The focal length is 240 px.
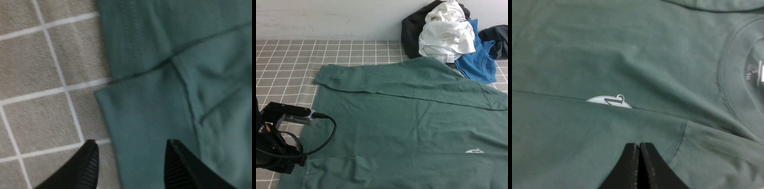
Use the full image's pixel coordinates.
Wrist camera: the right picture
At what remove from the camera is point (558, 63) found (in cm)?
29.5

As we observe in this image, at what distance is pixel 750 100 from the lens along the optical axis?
0.876 feet

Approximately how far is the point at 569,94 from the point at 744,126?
0.653 feet

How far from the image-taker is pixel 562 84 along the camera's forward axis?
0.933ft

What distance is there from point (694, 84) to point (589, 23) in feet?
0.518

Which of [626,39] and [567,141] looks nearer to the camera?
[567,141]

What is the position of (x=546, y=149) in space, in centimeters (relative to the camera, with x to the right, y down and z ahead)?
(-9.9, 5.9, 25.6)

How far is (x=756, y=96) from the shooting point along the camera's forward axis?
10.58 inches

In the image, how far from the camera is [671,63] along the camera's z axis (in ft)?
0.947

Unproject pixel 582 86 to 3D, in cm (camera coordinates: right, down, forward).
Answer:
(-6.7, -1.0, 28.3)

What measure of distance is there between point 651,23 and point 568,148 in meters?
0.185

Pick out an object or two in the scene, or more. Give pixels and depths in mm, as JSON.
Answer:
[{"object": "logo", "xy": [609, 100], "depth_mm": 275}]

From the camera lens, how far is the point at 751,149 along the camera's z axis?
0.812ft

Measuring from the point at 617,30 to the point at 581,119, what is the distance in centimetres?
12.4

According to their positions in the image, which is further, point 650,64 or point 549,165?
point 650,64

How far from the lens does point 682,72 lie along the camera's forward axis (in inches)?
11.16

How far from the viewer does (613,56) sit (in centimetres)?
29.6

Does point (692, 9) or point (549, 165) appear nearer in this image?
point (549, 165)
